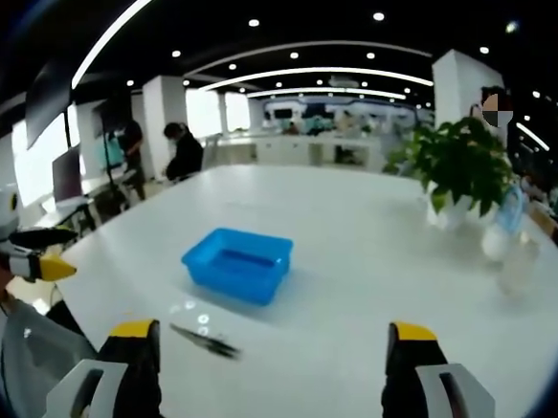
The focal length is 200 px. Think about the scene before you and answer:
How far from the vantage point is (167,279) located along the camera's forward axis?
33.7cm

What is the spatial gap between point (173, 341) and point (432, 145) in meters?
0.692

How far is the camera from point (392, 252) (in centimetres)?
39.0

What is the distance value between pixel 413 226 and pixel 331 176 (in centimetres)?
51.6

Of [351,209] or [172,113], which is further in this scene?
[172,113]

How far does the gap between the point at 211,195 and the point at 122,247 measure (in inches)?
15.89

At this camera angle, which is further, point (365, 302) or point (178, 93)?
point (178, 93)

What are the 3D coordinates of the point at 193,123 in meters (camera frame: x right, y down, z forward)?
(-2.160, -2.238, 4.571)

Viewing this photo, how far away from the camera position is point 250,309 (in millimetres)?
281

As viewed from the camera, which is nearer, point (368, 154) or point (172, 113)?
point (368, 154)

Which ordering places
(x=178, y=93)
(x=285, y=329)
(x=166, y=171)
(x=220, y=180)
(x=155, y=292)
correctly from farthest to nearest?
(x=178, y=93), (x=166, y=171), (x=220, y=180), (x=155, y=292), (x=285, y=329)

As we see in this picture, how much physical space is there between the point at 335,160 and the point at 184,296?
5.079 meters

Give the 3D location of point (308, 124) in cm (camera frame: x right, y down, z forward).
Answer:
(82.9, -234.9, 525.2)

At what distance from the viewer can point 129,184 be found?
1921 mm

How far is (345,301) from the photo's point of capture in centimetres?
28.4

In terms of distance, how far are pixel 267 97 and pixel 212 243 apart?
6.030 m

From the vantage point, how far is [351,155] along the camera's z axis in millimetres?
4834

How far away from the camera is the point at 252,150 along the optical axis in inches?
164.19

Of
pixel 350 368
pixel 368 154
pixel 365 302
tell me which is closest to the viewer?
pixel 350 368

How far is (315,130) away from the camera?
524.0cm

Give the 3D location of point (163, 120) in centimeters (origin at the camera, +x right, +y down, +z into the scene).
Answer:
(-214.0, -172.3, 309.3)

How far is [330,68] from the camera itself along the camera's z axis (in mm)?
3759

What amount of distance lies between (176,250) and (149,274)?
0.097 metres
